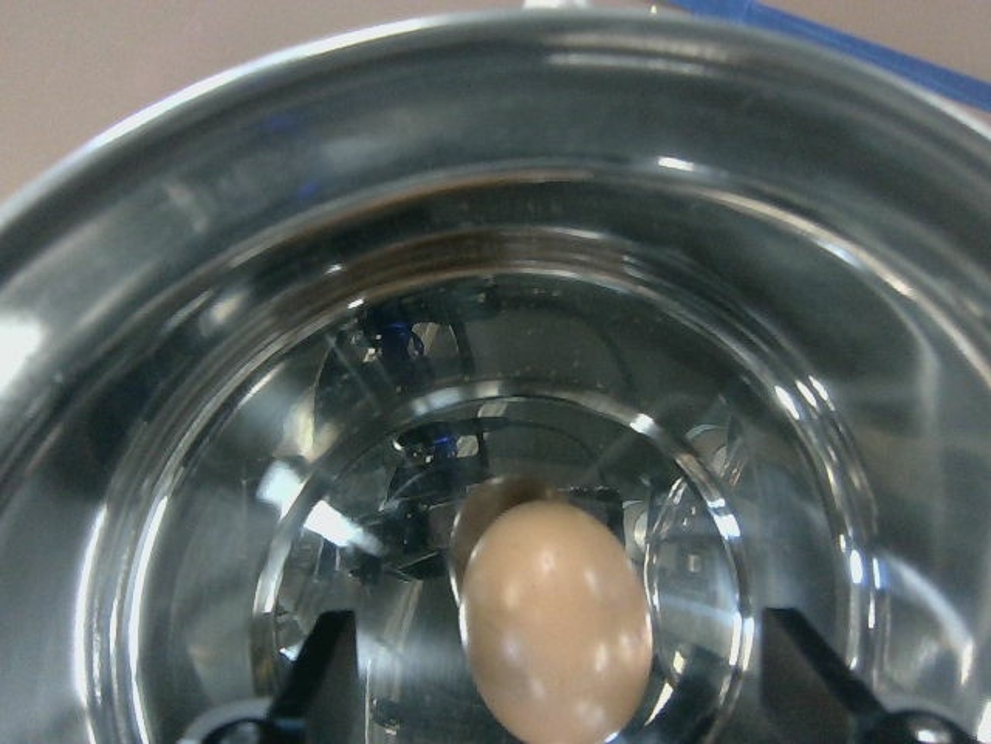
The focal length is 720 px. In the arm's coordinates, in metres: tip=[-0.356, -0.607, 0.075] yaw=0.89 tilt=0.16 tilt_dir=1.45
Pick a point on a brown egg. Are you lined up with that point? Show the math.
Brown egg: pixel (555, 620)
Spot straight below the gripper: (555, 631)
Offset right in the picture ≈ -0.002 m
Offset up in the picture ≈ 0.006 m
Picture right, in the arm's axes = (cos(yaw), sin(yaw)) = (cos(0.89), sin(0.89)) = (0.629, 0.777)
Picture up, in the arm's axes = (-sin(yaw), cos(yaw)) = (-0.777, 0.629)
Move = offset right × picture right + offset up × picture up = -0.002 × (0.629, 0.777) + 0.006 × (-0.777, 0.629) = (-0.006, 0.002) m
Target = tip + move = (-0.356, -0.607) + (-0.006, 0.002) = (-0.362, -0.605) m
Length of the move = √((-0.006)² + 0.002²) = 0.006 m
Lined up (within 0.02 m)? 0.006 < 0.02, so yes
